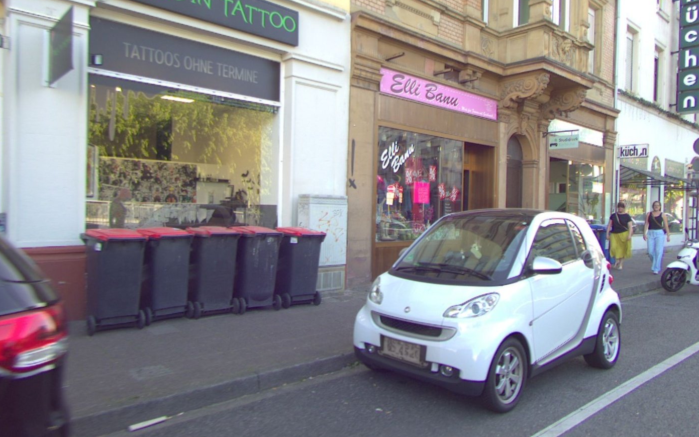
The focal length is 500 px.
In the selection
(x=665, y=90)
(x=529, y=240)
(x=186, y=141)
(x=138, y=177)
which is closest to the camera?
(x=529, y=240)

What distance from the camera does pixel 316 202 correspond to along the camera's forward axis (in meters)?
7.49

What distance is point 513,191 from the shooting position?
13.0m

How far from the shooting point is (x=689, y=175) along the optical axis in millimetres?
20639

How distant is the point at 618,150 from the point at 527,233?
45.1ft

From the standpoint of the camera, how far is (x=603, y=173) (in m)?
15.9

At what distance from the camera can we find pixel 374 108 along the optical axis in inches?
342

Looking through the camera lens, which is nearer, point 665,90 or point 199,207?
point 199,207

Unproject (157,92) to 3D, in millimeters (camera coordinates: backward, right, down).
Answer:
(-6382, -2509, -1580)

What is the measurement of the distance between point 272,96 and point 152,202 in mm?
3486

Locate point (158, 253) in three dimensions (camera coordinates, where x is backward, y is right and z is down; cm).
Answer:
(-553, -215, 38)

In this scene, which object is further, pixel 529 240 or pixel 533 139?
pixel 533 139

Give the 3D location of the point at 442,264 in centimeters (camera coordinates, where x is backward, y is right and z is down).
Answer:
(-454, 83, 39)

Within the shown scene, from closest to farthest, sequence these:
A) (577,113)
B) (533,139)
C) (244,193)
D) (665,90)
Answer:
(244,193) < (533,139) < (577,113) < (665,90)

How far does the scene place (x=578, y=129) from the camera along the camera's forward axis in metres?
14.2

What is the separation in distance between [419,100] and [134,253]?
6.14 m

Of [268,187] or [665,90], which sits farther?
[665,90]

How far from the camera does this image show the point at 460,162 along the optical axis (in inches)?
465

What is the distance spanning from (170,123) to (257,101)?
492 centimetres

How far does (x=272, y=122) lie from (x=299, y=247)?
7.39ft

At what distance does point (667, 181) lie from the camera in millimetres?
19853

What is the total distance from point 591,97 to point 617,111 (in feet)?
7.18

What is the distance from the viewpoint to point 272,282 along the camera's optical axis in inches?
255
